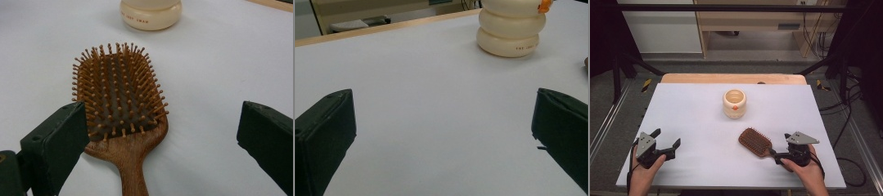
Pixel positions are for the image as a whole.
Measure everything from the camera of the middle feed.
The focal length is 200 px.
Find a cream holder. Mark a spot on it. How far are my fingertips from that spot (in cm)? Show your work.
Where the fingertips would meet: pixel (439, 98), depth ≈ 11.4 cm
Cream holder: pixel (513, 17), depth ≈ 28.8 cm
Forward = object depth − fingertip depth = 28.8 − 11.4 = 17.4 cm
Right of the fingertips ≈ 12.2 cm
Down from the fingertips ≈ -10.6 cm
Distance = √(forward² + right² + down²) = √(17.4² + 12.2² + (-10.6)²) = 23.7 cm
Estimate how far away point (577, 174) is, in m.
0.072
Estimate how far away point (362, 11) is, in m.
1.391
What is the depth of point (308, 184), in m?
0.061
